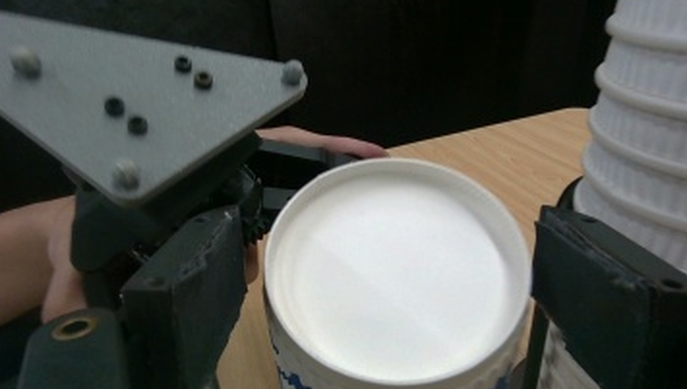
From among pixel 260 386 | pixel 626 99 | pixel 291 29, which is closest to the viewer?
pixel 626 99

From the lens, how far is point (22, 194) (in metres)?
1.072

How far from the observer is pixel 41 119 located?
9.5 centimetres

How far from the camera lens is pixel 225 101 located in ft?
0.357

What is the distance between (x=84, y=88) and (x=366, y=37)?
3.966 feet

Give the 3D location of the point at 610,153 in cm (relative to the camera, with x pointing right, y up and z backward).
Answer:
(8.1, 1.2, -12.5)

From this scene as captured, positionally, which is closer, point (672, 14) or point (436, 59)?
point (672, 14)

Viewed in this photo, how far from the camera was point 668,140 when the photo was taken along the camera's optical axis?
0.346 feet

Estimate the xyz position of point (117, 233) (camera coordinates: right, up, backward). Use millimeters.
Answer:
(-71, -12, -132)

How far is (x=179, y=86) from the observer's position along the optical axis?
0.352ft

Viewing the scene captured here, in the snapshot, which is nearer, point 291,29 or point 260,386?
point 260,386

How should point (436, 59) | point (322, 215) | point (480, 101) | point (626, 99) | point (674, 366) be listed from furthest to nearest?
point (480, 101) → point (436, 59) → point (626, 99) → point (322, 215) → point (674, 366)

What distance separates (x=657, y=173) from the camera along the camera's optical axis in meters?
0.109

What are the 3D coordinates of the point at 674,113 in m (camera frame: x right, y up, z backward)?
(0.081, 0.020, -0.102)

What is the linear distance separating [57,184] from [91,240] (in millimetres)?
1171

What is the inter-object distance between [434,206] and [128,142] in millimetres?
72

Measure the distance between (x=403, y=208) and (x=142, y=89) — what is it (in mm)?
70

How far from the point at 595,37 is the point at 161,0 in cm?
130.3

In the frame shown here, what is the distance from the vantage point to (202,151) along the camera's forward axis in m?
0.102

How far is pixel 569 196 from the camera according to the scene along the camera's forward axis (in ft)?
0.515

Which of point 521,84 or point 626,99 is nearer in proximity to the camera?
point 626,99

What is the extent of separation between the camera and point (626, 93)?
11.4cm

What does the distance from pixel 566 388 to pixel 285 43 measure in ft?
3.772
